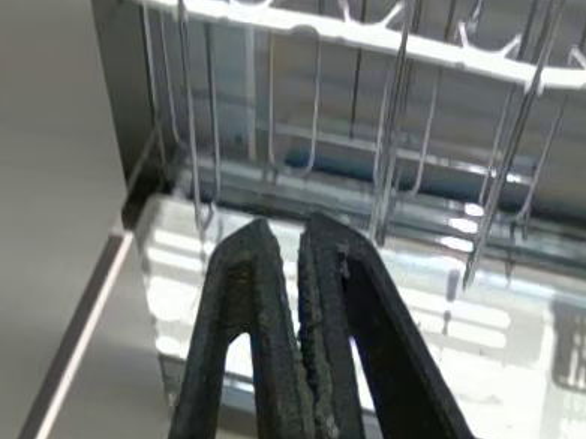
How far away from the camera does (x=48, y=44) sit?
407 millimetres

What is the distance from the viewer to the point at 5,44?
0.365m

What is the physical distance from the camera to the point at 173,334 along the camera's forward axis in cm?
79.5

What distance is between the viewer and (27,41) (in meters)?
0.386

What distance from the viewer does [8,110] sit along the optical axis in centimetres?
37.8

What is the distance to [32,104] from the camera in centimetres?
40.0

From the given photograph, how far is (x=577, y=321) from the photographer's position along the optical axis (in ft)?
2.694

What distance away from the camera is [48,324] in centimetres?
46.8

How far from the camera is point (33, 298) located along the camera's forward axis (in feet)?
1.459
